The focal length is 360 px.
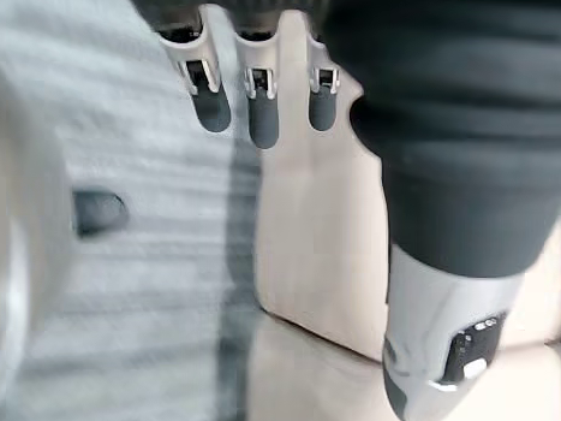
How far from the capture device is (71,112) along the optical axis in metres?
0.569

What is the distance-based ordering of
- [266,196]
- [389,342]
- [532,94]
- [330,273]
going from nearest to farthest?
1. [532,94]
2. [389,342]
3. [330,273]
4. [266,196]

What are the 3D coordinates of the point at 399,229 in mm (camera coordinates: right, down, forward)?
(22, 3, 66)

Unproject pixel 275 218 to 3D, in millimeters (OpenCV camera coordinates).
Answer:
(-6, 11, 548)

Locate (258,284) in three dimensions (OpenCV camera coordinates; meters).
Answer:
(-0.034, 0.119, 0.595)

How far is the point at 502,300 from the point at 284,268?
457 millimetres

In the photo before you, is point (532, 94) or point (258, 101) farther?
point (258, 101)

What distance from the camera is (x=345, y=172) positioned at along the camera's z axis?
0.404m

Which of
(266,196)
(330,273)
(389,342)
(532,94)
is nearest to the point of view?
(532,94)

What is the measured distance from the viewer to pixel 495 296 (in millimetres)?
64

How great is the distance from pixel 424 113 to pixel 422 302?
0.037 m

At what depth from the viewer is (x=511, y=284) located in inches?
2.49

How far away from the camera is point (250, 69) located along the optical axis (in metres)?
0.156

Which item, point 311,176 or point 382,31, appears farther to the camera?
point 311,176

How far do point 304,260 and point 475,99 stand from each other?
42.7 cm

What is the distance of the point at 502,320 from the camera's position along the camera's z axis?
0.228 feet

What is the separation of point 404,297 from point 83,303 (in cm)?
57.9

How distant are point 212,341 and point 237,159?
31.7 cm

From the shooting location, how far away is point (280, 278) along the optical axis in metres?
0.526

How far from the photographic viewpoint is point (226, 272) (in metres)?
0.651

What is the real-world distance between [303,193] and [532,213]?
0.424 m

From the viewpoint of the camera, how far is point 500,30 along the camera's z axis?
0.044 m

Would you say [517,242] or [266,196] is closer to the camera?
[517,242]
